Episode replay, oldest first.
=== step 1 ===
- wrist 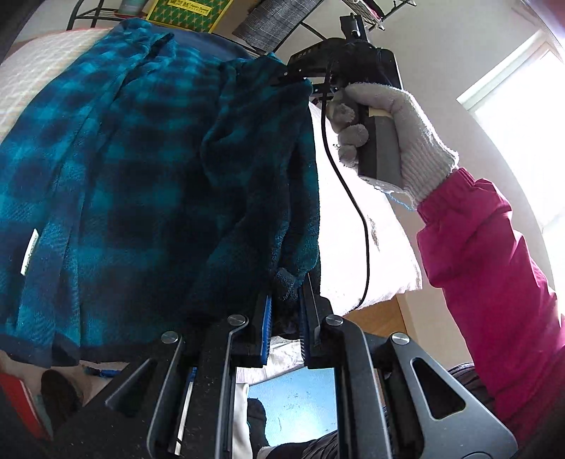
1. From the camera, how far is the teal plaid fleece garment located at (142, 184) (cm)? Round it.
approx. 14cm
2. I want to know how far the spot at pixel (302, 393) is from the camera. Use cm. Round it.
approx. 45cm
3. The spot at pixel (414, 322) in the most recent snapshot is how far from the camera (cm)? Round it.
approx. 98cm
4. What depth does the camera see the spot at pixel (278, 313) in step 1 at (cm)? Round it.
approx. 11cm
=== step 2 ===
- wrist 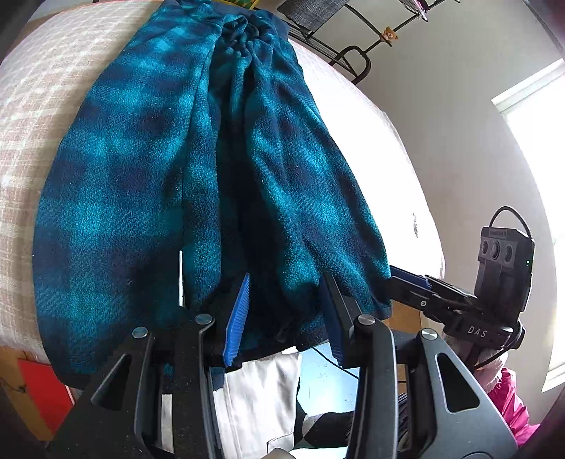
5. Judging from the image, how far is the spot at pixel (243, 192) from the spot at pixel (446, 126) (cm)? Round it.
approx. 137cm
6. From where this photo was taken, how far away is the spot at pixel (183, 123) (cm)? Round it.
approx. 14cm
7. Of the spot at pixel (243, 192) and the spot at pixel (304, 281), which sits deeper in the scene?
the spot at pixel (243, 192)
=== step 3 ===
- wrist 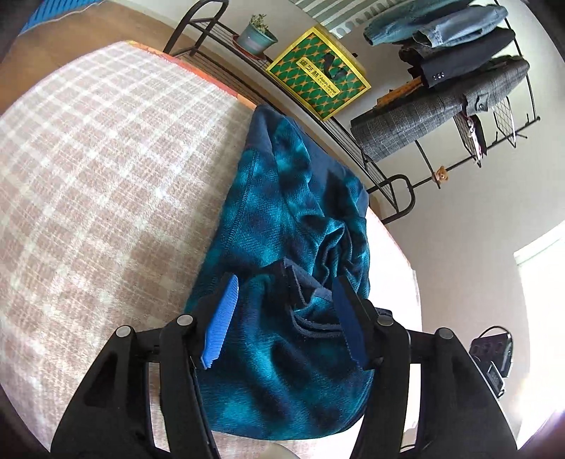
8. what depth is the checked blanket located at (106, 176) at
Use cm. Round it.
approx. 16cm
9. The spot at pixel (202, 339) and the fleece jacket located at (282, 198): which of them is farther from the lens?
the fleece jacket located at (282, 198)
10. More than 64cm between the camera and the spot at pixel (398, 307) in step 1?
yes
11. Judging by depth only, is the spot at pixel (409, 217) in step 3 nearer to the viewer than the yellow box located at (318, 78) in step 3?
no
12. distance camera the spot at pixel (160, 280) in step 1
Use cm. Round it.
approx. 12cm
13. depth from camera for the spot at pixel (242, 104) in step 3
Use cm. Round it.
approx. 37cm
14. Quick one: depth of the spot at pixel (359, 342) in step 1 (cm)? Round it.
approx. 6cm
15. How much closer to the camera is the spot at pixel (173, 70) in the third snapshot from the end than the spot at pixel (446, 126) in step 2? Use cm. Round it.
71cm
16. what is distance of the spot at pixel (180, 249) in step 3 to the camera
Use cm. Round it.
approx. 19cm
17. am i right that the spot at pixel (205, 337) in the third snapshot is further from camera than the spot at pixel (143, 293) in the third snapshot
no
